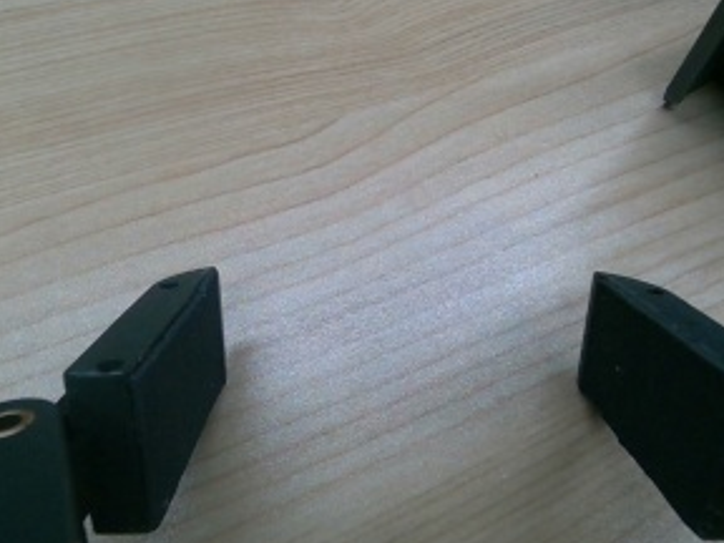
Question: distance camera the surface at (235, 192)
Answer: 129 mm

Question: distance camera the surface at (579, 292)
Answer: 120 mm

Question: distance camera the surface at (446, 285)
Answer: 120 mm

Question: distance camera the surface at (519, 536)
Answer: 97 mm

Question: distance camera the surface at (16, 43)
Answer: 151 mm

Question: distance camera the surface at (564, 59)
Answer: 155 mm

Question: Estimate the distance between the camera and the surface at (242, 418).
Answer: 105 mm

